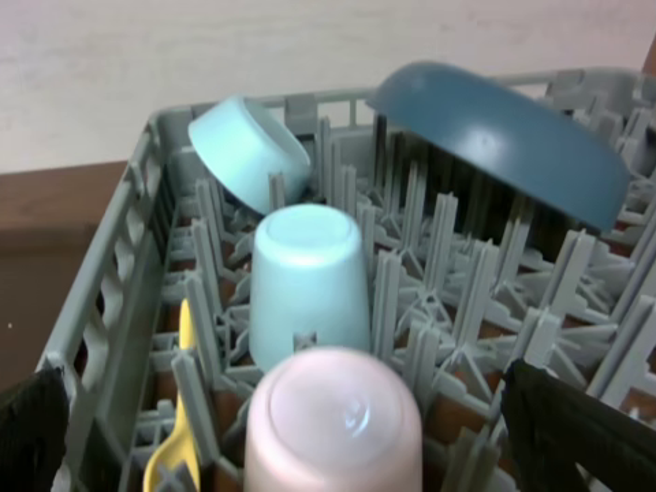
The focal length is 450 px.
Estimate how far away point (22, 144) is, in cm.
57.2
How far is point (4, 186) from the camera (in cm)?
55.4
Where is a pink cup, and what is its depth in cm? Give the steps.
Location: (332, 421)
Opposite edges: (248, 419), (420, 419)
Apparent size = 420 − 248 = 172 px
Actual size ≈ 5.6 cm
Depth = focal length × actual size ÷ apparent size = 450 × 5.6 ÷ 172 = 14.7 cm
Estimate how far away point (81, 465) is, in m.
0.19
